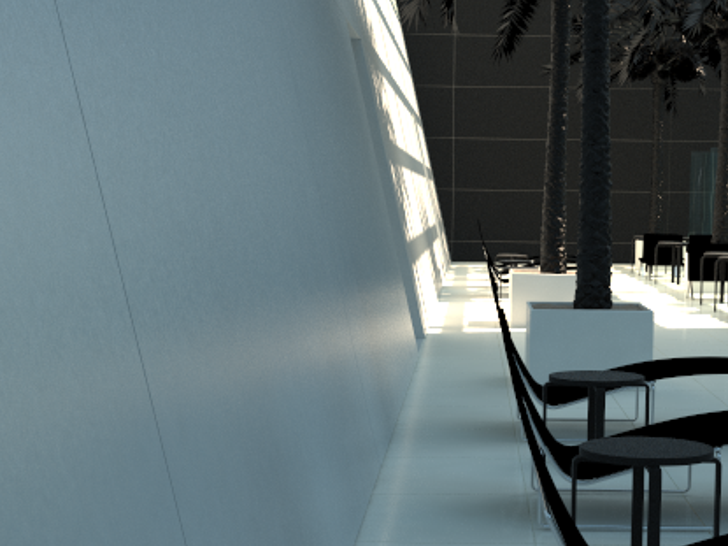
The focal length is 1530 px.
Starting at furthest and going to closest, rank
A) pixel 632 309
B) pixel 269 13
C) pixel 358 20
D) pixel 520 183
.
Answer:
pixel 520 183, pixel 358 20, pixel 632 309, pixel 269 13

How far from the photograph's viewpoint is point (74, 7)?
3712mm

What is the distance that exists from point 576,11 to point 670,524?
31.0 m

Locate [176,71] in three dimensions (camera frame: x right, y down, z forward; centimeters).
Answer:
(-58, -62, 489)

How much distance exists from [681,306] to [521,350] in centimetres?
738

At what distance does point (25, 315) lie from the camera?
2781mm

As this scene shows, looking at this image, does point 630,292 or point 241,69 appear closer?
point 241,69

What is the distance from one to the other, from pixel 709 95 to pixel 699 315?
17481 millimetres

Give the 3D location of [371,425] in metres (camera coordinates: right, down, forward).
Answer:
(0.04, 0.86, 8.60)

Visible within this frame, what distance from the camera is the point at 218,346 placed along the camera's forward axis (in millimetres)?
4545

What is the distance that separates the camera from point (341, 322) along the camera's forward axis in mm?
8214

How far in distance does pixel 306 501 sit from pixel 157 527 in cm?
225

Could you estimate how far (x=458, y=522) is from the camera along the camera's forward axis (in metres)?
7.18

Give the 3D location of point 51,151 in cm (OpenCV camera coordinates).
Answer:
(-63, -24, 321)

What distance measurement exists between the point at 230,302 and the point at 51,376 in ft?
6.84

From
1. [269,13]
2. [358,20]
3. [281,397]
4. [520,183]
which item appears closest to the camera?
[281,397]

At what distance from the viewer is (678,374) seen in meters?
9.49

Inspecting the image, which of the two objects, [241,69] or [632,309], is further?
[632,309]

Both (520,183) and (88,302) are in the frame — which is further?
(520,183)

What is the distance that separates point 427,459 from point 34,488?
6.46 m

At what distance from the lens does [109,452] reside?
312cm

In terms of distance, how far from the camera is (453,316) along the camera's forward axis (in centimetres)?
1994

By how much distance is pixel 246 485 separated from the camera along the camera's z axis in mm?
4491
